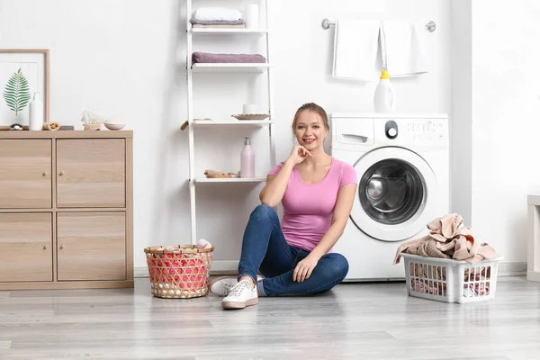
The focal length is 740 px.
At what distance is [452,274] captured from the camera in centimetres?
280

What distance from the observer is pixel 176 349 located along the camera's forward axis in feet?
6.52

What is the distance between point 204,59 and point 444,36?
1.31 meters

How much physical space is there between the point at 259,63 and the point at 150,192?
2.74 feet

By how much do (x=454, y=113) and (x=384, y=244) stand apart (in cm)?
93

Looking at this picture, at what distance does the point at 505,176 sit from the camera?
12.2 feet

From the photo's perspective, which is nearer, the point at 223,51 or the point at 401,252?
the point at 401,252

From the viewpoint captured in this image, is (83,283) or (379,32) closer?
(83,283)

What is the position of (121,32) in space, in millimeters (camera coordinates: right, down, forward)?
(-729, -720, 3641)

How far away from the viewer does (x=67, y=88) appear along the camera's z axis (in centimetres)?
361

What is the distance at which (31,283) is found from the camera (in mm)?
3178

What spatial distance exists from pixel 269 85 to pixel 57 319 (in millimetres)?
1631

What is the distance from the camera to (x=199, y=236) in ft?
12.2

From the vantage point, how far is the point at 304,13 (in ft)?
12.4

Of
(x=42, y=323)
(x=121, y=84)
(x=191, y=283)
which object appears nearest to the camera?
(x=42, y=323)

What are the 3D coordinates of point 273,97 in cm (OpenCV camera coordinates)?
(2, -40, 361)

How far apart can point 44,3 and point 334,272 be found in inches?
75.8

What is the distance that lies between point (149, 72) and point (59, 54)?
44 centimetres

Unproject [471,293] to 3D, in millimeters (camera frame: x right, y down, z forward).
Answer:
(763, 432, 2824)

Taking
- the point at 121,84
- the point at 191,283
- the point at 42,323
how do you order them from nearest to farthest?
the point at 42,323
the point at 191,283
the point at 121,84

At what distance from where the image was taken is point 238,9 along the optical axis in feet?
12.2

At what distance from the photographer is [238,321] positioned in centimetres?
240

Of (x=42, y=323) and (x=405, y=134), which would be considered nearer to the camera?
(x=42, y=323)
